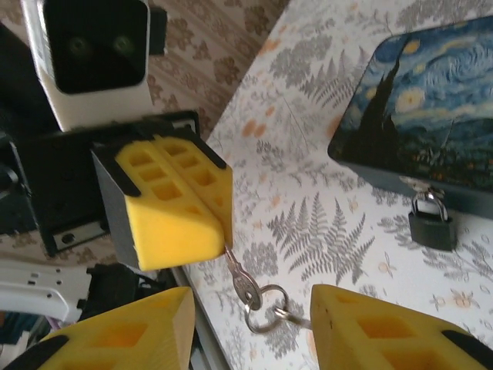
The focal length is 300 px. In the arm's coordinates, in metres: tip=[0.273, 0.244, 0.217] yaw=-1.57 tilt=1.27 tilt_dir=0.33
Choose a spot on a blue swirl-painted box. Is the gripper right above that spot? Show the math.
Blue swirl-painted box: at (431, 100)
Where the gripper would land: (471, 366)
Offset right in the image ≈ 0.066 m (measured in the arm's xy plane; from this camera angle, the point appears left of the landing spot)
Offset up in the image ≈ 0.153 m
Image right, in the arm's axes = (cos(yaw), sin(yaw)) = (cos(-1.57), sin(-1.57)) = (0.001, -1.000)
Image up, in the arm's axes = (-sin(yaw), cos(yaw)) = (1.000, 0.001)
Move = offset right × image right + offset up × image up = 0.066 × (0.001, -1.000) + 0.153 × (1.000, 0.001) = (0.153, -0.066) m
Target = tip + move = (0.273, 0.244) + (0.153, -0.066) = (0.426, 0.178) m
Distance to move = √(0.153² + (-0.066)²) = 0.167 m
Lined up (within 0.02 m)? 0.167 ≥ 0.02, so no
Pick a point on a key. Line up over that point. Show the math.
Key: at (248, 284)
Where the gripper would land: (471, 366)
Offset right in the image ≈ -0.015 m
Offset up in the image ≈ 0.012 m
Image right, in the arm's axes = (cos(yaw), sin(yaw)) = (cos(-1.57), sin(-1.57)) = (0.001, -1.000)
Image up, in the arm's axes = (-sin(yaw), cos(yaw)) = (1.000, 0.001)
Move = offset right × image right + offset up × image up = -0.015 × (0.001, -1.000) + 0.012 × (1.000, 0.001) = (0.012, 0.015) m
Target = tip + move = (0.273, 0.244) + (0.012, 0.015) = (0.285, 0.259) m
Distance to move = √(0.012² + 0.015²) = 0.019 m
Lined up before moving (within 0.02 m)? 0.019 < 0.02, so yes
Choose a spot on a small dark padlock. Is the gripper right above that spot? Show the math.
Small dark padlock: at (430, 223)
Where the gripper would land: (471, 366)
Offset right in the image ≈ 0.021 m (measured in the arm's xy plane; from this camera angle, the point appears left of the landing spot)
Offset up in the image ≈ 0.090 m
Image right, in the arm's axes = (cos(yaw), sin(yaw)) = (cos(-1.57), sin(-1.57)) = (0.001, -1.000)
Image up, in the arm's axes = (-sin(yaw), cos(yaw)) = (1.000, 0.001)
Move = offset right × image right + offset up × image up = 0.021 × (0.001, -1.000) + 0.090 × (1.000, 0.001) = (0.090, -0.021) m
Target = tip + move = (0.273, 0.244) + (0.090, -0.021) = (0.363, 0.223) m
Distance to move = √(0.090² + (-0.021)²) = 0.092 m
Lined up (within 0.02 m)? 0.092 ≥ 0.02, so no
